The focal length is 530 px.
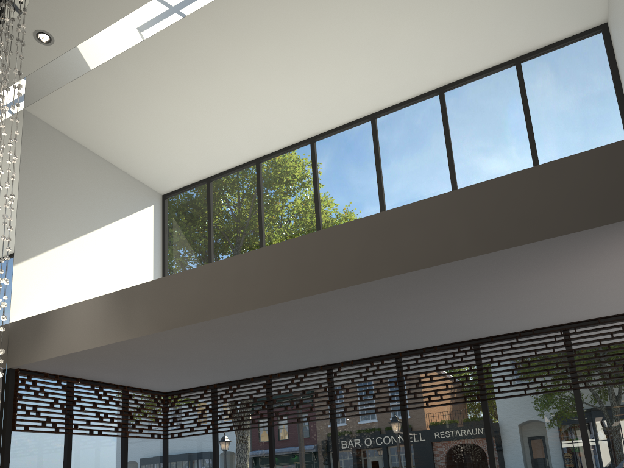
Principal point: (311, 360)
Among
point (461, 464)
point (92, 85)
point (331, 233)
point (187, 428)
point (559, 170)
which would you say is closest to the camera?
point (559, 170)

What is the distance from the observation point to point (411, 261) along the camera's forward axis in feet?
11.8

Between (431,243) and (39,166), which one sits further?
(39,166)

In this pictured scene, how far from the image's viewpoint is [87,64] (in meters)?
5.61

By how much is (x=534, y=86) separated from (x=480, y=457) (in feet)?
13.4

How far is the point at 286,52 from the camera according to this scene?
5.62 meters

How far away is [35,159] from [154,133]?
1.46m

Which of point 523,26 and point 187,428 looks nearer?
point 523,26

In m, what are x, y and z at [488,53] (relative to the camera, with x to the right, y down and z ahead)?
(1.95, -3.40, 5.82)

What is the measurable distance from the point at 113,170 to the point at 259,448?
436 cm

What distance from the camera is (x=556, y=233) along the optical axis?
3.19 metres

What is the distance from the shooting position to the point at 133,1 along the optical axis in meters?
4.93

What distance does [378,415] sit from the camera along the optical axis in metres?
5.97

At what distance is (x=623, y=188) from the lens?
3058 mm

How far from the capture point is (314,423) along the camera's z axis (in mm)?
6322

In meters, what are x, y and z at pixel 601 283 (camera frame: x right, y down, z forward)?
(2.24, -0.60, 4.06)

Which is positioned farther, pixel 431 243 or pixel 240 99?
pixel 240 99

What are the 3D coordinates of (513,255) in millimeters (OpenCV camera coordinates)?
(1307, -683, 3410)

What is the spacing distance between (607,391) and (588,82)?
3260 millimetres

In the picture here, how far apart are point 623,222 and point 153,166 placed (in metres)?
6.28

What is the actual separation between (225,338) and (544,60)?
465 centimetres

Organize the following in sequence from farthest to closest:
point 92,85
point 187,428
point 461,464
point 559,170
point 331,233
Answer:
1. point 187,428
2. point 92,85
3. point 461,464
4. point 331,233
5. point 559,170

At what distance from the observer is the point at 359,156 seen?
21.9 feet
